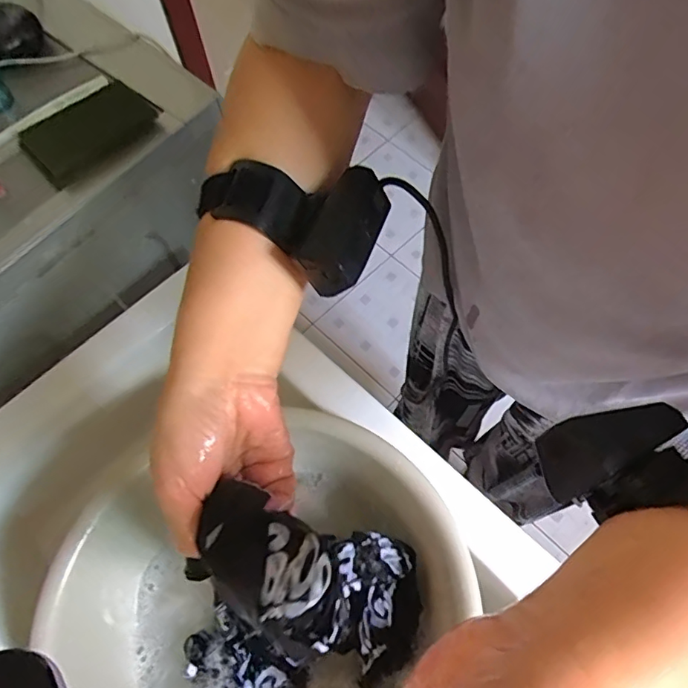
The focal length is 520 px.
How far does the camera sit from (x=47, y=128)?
506mm

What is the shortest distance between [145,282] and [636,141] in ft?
1.74

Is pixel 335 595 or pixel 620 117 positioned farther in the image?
pixel 335 595

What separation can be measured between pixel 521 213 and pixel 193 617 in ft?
1.51

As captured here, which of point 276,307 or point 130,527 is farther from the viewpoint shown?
point 130,527

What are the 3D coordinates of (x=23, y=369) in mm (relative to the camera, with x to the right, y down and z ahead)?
(-315, 26, 528)

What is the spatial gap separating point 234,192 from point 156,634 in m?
0.41

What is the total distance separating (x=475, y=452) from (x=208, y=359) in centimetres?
76.4

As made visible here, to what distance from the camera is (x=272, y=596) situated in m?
0.24

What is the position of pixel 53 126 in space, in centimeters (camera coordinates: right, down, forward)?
(-26.6, -19.9, 50.6)

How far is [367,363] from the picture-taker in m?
1.22

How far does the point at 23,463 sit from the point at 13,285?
16.0 centimetres

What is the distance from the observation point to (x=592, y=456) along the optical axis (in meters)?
0.21

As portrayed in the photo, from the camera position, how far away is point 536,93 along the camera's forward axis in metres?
0.18

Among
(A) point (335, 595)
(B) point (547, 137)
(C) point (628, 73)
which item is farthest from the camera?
(A) point (335, 595)

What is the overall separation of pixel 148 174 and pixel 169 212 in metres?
0.06

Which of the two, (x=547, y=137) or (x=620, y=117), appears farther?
(x=547, y=137)

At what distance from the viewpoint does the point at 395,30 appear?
0.895ft

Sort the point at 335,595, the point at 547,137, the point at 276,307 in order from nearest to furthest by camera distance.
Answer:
the point at 547,137
the point at 335,595
the point at 276,307

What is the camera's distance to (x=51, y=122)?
510mm

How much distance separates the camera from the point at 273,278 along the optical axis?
0.29 m

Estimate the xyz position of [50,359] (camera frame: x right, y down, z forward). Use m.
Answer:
(-0.299, 0.018, 0.546)

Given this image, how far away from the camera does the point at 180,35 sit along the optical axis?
40.45 inches
